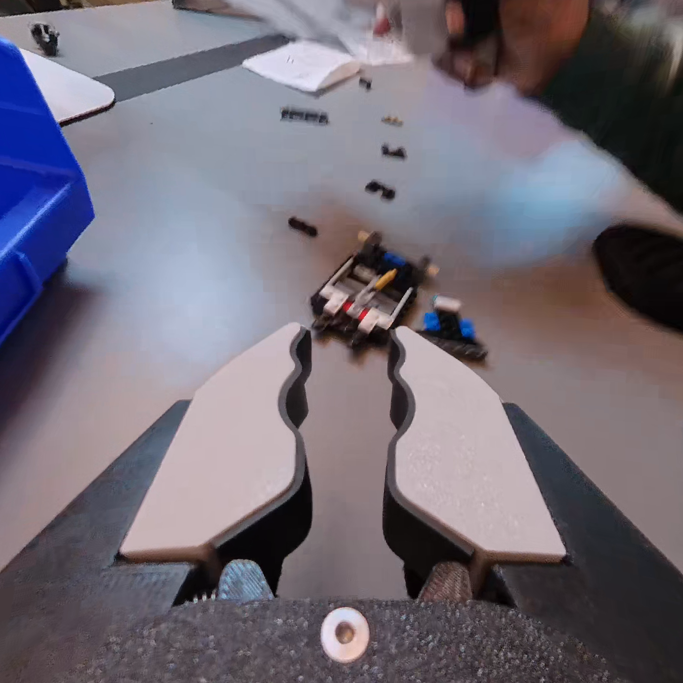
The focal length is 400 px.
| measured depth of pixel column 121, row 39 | 0.46 meters |
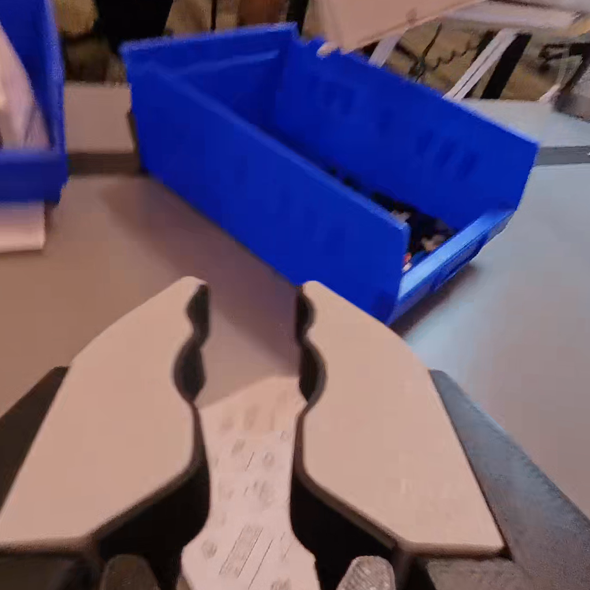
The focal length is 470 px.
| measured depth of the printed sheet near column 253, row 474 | 0.25 meters |
